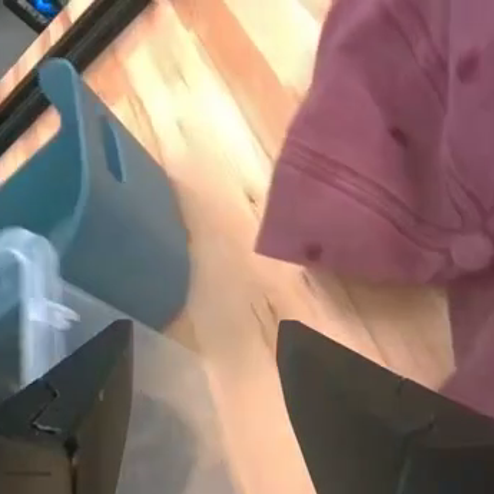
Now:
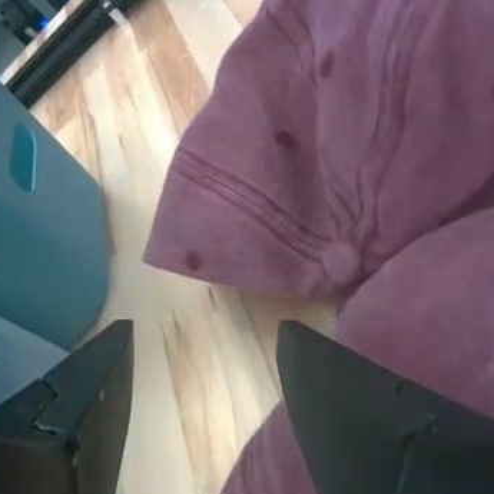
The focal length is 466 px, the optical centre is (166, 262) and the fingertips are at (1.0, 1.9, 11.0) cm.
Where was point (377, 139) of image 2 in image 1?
out of view
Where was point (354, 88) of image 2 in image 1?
out of view
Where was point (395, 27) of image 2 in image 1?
out of view
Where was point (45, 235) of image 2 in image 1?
[142, 227]
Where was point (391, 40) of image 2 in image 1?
out of view
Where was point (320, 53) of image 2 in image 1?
[455, 55]
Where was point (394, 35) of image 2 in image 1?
out of view
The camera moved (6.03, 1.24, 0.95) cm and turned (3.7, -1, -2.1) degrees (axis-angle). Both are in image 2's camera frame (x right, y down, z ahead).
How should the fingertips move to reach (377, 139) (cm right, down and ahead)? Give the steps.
Match in image 1: out of view, so can't triangulate
Estimated depth ≈ 14.8 cm
Right of the camera = (x - centre x) * depth / focal length = (377 - 166) * 14.8 / 466 = 6.7 cm
Down from the camera = (y - centre y) * depth / focal length = (139 - 262) * 14.8 / 466 = -3.9 cm
Offset = (right, down, depth) - fingertips = (6.7, -3.9, 14.8) - (1.0, 1.9, 11.0) = (5.7, -5.8, 3.8) cm
Between the fingers? no
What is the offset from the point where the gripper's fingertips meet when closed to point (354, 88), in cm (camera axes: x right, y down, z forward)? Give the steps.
Match in image 1: out of view, so can't triangulate
Estimated depth ≈ 15.3 cm
Right of the camera = (x - centre x) * depth / focal length = (354 - 166) * 15.3 / 466 = 6.2 cm
Down from the camera = (y - centre y) * depth / focal length = (88 - 262) * 15.3 / 466 = -5.7 cm
Offset = (right, down, depth) - fingertips = (6.2, -5.7, 15.3) - (1.0, 1.9, 11.0) = (5.2, -7.6, 4.3) cm
Between the fingers? no
